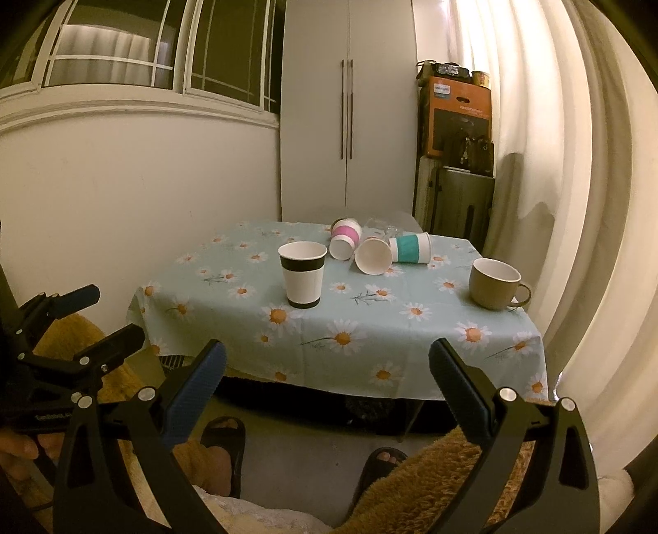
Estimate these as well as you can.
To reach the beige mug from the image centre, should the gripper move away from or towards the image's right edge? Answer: Towards
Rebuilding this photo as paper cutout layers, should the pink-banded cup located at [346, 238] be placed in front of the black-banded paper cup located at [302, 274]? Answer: No
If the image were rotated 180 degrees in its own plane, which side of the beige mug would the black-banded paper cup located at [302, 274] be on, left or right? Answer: Right
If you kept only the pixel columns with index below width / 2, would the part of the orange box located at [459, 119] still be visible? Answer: No
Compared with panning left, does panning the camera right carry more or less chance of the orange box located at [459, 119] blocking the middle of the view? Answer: More
